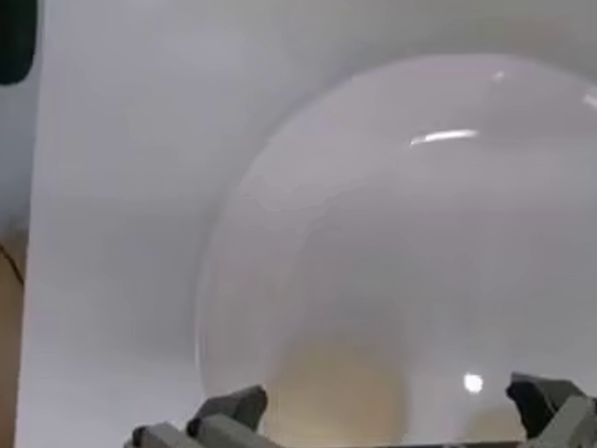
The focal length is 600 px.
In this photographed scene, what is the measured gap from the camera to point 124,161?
0.375 m

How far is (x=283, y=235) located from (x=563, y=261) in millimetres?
168

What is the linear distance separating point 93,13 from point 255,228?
16.7cm

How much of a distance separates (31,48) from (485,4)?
74.5 centimetres

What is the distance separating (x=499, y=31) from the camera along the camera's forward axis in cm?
37.2

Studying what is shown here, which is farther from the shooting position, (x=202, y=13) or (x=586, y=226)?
(x=202, y=13)

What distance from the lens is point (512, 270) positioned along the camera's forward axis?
1.135 ft

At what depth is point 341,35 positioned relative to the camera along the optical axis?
37.8 cm

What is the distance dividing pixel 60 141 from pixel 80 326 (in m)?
0.112

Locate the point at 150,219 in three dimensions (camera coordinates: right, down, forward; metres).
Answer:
(-0.087, -0.002, 0.370)

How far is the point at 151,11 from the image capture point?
38.5cm

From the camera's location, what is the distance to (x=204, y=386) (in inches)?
13.82

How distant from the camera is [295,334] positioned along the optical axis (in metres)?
0.352

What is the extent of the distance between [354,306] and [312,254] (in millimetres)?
40

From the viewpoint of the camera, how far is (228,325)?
353 mm

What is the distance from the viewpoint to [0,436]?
1.129 m

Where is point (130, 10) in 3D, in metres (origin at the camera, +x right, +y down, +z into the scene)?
(-0.102, -0.131, 0.386)

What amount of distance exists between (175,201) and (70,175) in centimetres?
6.5

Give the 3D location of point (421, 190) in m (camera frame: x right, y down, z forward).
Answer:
(0.074, -0.020, 0.353)
